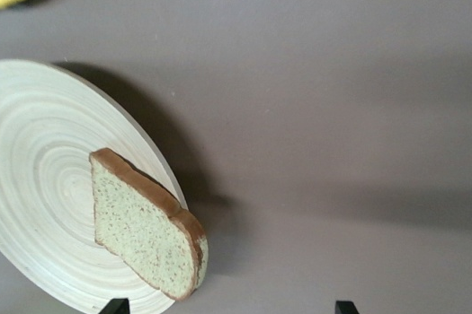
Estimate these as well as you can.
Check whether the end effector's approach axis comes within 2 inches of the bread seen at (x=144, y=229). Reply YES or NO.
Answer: NO.
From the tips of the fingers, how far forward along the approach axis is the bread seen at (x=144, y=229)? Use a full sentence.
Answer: In the gripper's forward direction, the gap from the tips to the bread seen at (x=144, y=229) measures 5.6 inches.
